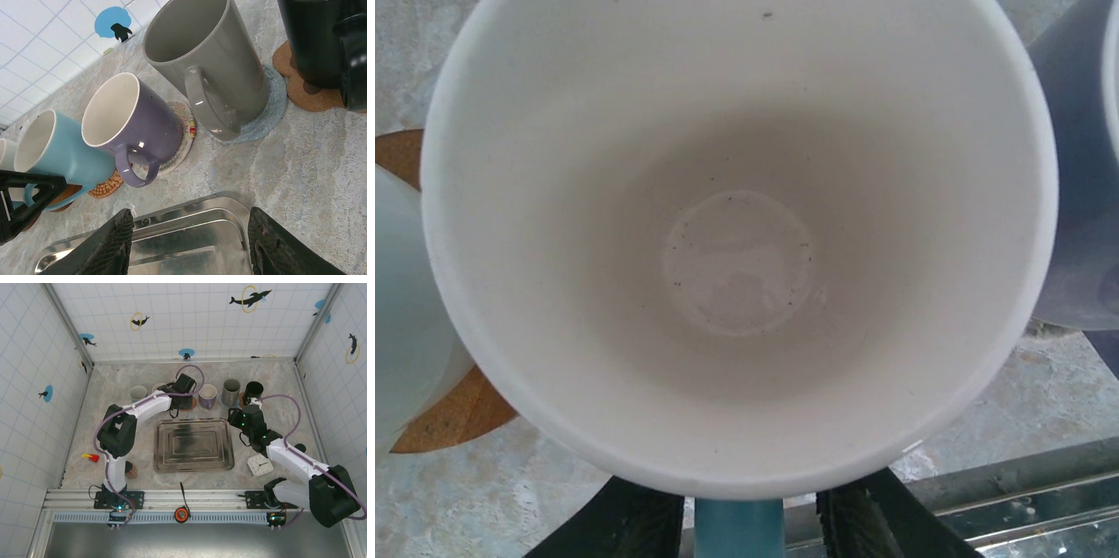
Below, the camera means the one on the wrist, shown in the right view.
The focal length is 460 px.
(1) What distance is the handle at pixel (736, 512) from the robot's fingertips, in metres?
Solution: Approximately 0.019m
